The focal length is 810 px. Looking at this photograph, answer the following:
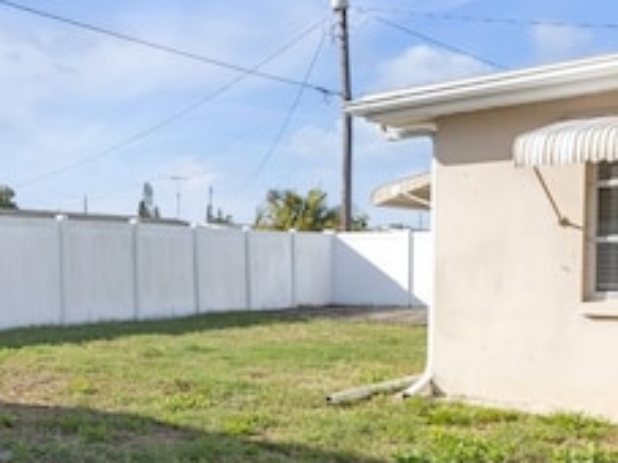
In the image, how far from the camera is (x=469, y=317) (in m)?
10.8

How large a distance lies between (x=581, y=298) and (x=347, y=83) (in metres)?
21.1

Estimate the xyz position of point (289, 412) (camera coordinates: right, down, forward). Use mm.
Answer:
(-259, 2173, 9878)

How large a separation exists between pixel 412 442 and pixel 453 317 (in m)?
2.69

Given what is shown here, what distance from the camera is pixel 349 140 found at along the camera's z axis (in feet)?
98.6

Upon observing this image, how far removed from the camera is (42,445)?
7.70 m

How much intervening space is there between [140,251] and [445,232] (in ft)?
42.1

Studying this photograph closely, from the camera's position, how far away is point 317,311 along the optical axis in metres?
26.2

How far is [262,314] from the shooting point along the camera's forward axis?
24954mm

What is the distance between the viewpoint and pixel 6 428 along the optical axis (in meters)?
8.24

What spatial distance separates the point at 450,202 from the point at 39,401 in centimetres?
572

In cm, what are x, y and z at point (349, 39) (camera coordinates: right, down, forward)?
(111, -658, 3013)

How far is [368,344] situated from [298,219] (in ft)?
68.5

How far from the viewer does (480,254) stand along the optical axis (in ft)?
35.0

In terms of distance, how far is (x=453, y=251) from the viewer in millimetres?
10819

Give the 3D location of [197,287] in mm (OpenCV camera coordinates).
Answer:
(-3368, 1673, 24338)

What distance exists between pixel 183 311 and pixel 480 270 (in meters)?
14.3

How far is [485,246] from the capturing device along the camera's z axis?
10.6 metres
